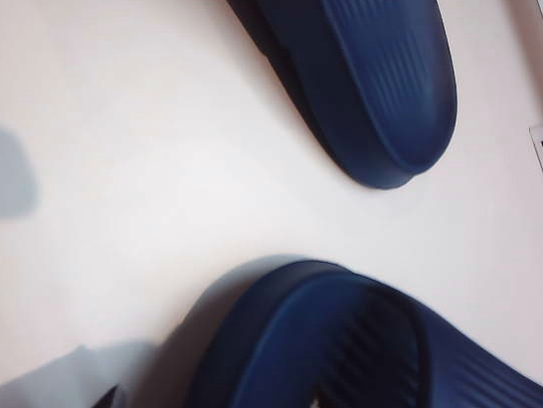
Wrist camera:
Pixel column 25, row 36 sits 0.131 metres from the camera.
Looking through the camera, pixel column 199, row 127 is about 0.164 metres away.
From the look of it, pixel column 207, row 110 is 0.169 metres from the camera.
The estimated distance from pixel column 100, row 290 to pixel column 108, row 255 is 0.010 metres.
From the lens, pixel column 419, row 49 is about 0.201 metres away.
Along the optical axis, pixel column 350, row 198 lies beyond pixel column 100, row 290 by 0.084 metres.
Pixel column 108, row 255 has a depth from the camera of 0.131 metres.
